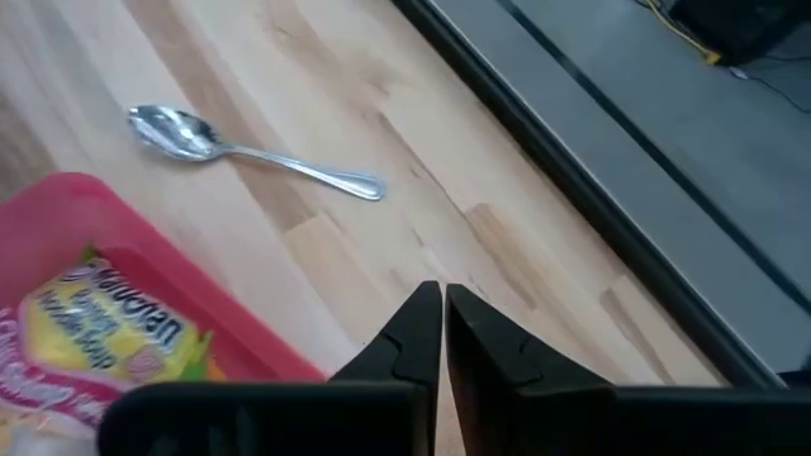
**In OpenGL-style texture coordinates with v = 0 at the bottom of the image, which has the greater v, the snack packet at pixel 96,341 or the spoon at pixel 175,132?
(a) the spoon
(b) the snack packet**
(a)

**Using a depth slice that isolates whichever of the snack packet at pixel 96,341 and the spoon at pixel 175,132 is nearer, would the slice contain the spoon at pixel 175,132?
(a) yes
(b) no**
(b)

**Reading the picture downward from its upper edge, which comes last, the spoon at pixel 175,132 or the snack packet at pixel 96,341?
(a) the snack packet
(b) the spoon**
(a)

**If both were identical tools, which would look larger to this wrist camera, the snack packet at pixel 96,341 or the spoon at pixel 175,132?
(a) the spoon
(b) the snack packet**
(b)

